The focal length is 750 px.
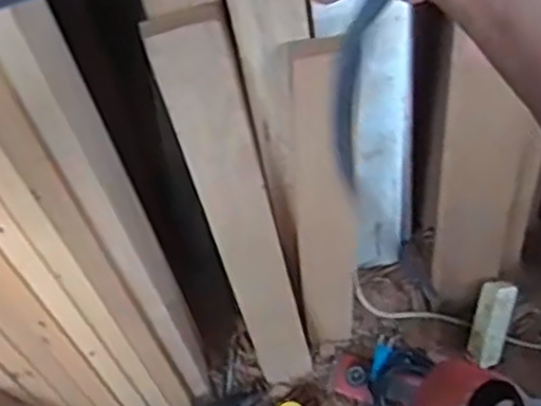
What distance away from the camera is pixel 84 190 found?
2.938 ft

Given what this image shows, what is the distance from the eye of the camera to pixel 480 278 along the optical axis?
1.39m

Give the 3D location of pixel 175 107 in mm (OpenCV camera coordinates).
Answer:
(-118, -120, 951)

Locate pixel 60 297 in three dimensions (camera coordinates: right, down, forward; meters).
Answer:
(-0.286, 0.129, 1.054)

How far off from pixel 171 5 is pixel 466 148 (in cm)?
59.8

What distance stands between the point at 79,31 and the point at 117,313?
17.10 inches

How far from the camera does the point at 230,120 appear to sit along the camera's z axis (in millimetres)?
986

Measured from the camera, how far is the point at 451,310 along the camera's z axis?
1.45m

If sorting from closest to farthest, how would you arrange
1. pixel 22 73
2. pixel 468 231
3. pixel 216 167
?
pixel 22 73 → pixel 216 167 → pixel 468 231

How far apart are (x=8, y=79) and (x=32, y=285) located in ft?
1.19

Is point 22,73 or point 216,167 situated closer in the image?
point 22,73

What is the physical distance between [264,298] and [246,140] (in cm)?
35.8

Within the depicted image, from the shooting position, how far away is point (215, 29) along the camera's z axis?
89.8 cm

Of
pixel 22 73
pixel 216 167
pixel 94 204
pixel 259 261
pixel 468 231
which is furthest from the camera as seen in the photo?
pixel 468 231

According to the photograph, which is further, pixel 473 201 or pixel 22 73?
pixel 473 201

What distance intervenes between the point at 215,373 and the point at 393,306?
0.37 metres

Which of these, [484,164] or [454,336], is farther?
[454,336]

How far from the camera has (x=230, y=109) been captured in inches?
38.44

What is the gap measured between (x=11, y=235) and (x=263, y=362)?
0.63 meters

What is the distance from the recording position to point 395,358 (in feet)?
4.43

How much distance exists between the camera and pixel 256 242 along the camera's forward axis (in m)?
1.17

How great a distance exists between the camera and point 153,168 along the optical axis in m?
1.39

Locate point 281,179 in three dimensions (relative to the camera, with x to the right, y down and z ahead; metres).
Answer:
(0.017, -0.036, 1.129)
